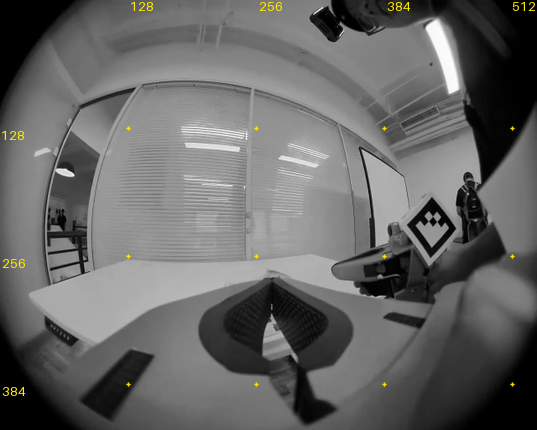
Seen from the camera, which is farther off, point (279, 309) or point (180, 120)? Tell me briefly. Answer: Probably point (180, 120).
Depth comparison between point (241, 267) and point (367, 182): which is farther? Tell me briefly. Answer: Point (367, 182) is the more distant one.
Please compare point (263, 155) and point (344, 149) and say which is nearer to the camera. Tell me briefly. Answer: Point (263, 155) is closer to the camera.
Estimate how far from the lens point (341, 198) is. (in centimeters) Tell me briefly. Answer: It's 107.1 cm away.
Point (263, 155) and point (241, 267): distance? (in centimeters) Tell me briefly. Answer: Just about 72.8 cm.
